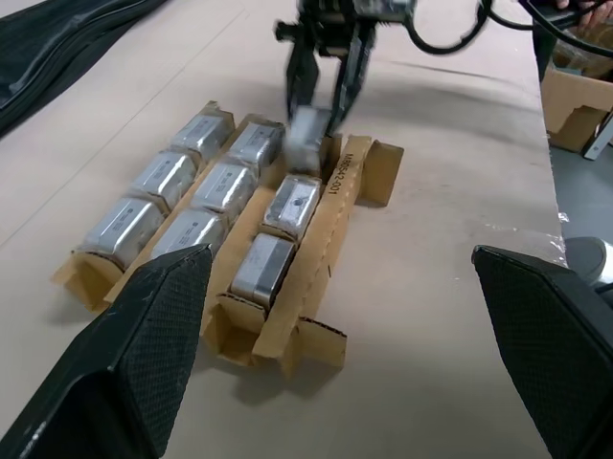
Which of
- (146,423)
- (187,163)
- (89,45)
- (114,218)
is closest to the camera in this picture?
(146,423)

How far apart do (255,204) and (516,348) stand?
18.3 cm

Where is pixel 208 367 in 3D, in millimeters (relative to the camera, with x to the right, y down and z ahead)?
(-56, 78, 209)

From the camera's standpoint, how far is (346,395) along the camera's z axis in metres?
0.196

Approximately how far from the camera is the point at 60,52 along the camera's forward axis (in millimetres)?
420

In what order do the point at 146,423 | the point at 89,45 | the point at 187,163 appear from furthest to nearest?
the point at 89,45, the point at 187,163, the point at 146,423

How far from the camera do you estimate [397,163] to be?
25.6 centimetres

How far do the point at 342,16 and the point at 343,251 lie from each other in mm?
157

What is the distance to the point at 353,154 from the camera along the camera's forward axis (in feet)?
0.876

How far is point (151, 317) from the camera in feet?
0.218

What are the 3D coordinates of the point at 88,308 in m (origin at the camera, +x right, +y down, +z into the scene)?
(-0.134, 0.048, 0.227)

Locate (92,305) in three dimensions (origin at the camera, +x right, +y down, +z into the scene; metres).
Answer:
(-0.132, 0.047, 0.228)

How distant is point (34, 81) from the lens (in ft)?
1.272

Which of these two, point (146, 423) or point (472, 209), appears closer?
point (146, 423)

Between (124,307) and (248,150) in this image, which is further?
(248,150)

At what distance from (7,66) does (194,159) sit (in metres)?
0.286

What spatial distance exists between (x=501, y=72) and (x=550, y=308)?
43.0 cm

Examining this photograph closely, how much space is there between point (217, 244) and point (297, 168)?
0.075 meters

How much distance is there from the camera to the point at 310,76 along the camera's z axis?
279 millimetres

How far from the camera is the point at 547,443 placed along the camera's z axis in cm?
7.1

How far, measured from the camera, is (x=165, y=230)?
226mm

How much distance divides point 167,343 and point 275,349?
11.4 cm

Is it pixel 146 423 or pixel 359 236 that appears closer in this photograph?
pixel 146 423
